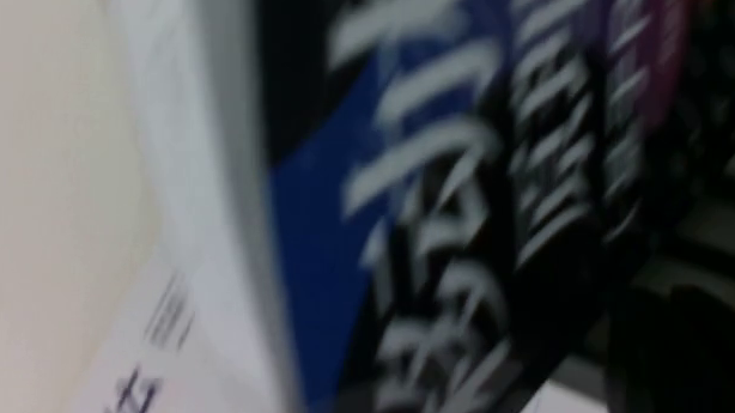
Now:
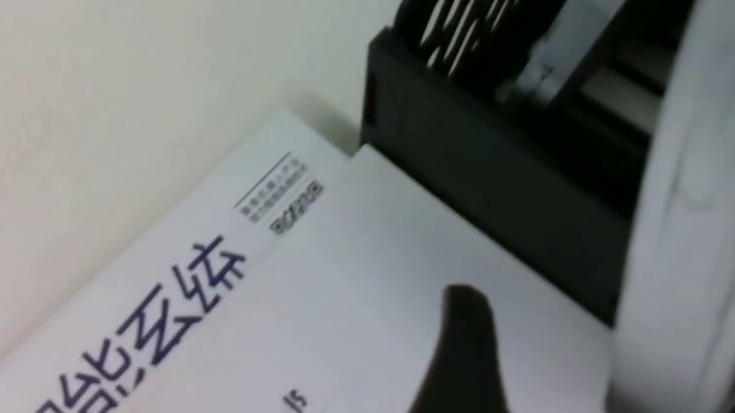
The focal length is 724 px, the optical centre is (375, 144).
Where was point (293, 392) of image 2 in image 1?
out of view
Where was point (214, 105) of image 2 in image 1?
[130, 223]
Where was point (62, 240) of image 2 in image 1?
[31, 390]
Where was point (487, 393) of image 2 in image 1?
on the gripper
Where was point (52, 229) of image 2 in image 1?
[20, 383]
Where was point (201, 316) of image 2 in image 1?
out of view
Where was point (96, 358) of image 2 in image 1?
out of view
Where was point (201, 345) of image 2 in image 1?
out of view
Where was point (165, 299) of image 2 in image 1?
out of view
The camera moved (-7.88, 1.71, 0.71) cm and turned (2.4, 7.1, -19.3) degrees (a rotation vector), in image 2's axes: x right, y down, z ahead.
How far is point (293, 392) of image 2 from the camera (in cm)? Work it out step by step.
Same point in image 1: out of view, so can't triangulate
Estimated depth ≈ 18.3 cm
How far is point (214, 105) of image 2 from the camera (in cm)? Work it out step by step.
Same point in image 1: (130, 223)
Lens distortion: small
With the camera's turn undone = (130, 223) rotated by (-2.4, -7.1, 19.3) degrees = (7, 152)
Shift in x = 7 - 214 = -207 px
Pixels from centre = 7 - 375 = -368 px
Depth = (focal length × move right - pixels from centre × move ahead) / shift = (724 × (-7.88) - (-368) × 0.71) / (-207) = (-5705.12 - (-261.28)) / (-207) = -5443.84 / (-207) = 26.3 cm
